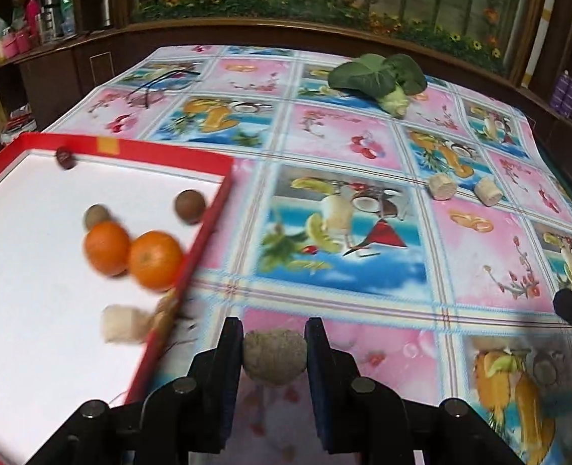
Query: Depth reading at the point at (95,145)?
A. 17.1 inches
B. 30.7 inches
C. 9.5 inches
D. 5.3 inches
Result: C
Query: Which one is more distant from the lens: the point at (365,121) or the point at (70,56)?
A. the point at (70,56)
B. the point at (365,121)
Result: A
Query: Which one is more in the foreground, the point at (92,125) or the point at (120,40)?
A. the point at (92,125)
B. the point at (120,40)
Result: A
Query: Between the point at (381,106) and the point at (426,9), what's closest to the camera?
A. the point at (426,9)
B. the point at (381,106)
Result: B
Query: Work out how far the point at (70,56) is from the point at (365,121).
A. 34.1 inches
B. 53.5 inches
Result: B
